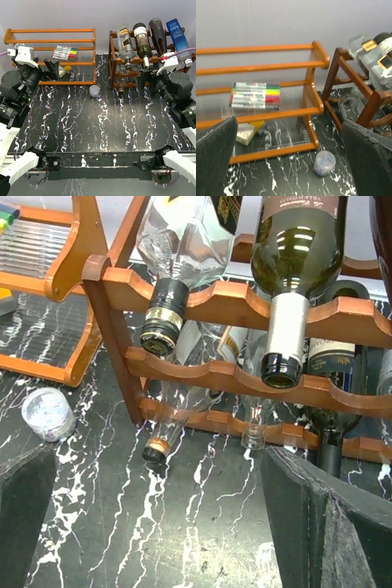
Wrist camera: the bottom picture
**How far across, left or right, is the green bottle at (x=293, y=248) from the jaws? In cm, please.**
For the green bottle at (x=293, y=248): 9.8 cm right.

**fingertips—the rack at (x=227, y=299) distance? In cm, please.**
That's about 18.8 cm.

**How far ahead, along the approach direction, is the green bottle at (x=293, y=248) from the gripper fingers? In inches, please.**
Around 7.7 in to go.

